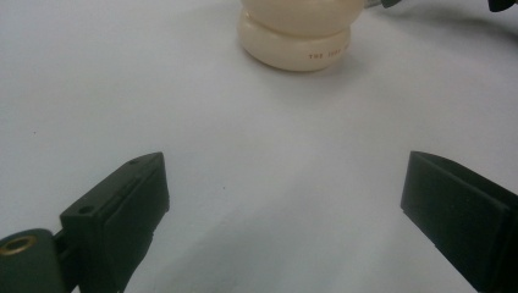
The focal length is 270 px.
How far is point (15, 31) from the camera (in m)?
0.226
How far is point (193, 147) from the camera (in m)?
0.169
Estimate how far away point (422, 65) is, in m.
0.260
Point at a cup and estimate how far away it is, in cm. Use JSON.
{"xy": [296, 37], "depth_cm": 19.9}
